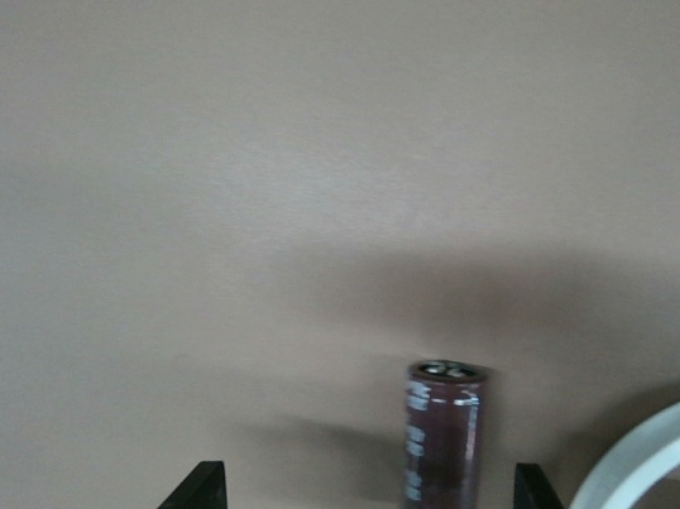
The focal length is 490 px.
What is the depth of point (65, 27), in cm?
19.7
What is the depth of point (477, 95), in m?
0.183
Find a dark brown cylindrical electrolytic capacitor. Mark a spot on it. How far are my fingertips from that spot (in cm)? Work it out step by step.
Where the fingertips would meet: at (370, 489), depth ≈ 16.4 cm
Dark brown cylindrical electrolytic capacitor: at (445, 388), depth ≈ 17.0 cm
Forward = object depth − fingertip depth = 17.0 − 16.4 = 0.6 cm
Right of the fingertips ≈ 2.6 cm
Down from the fingertips ≈ -3.3 cm
Distance = √(forward² + right² + down²) = √(0.6² + 2.6² + (-3.3)²) = 4.2 cm
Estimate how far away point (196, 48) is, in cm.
19.3
